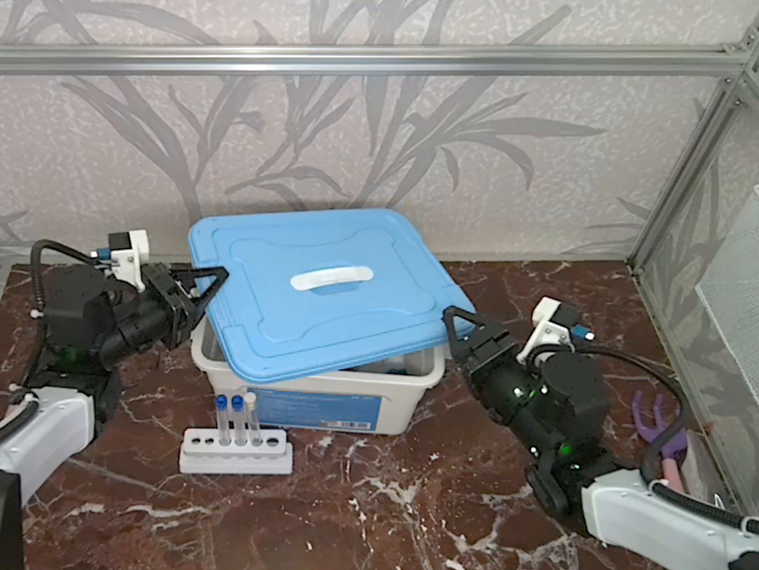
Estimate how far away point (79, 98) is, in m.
1.042
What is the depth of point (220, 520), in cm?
93.5
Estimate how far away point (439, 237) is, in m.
1.252
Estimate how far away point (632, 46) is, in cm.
98.1
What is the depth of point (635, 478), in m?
0.633
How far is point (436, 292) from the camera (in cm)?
90.4
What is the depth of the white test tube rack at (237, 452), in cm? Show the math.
Edge pixels: (179, 452), (295, 452)
True span ≈ 16.3 cm
Span in pixels = 295 − 179 = 116 px
Focal length ≈ 690 px
Distance = focal length × true span / span in pixels = 690 × 16.3 / 116 = 97.0 cm
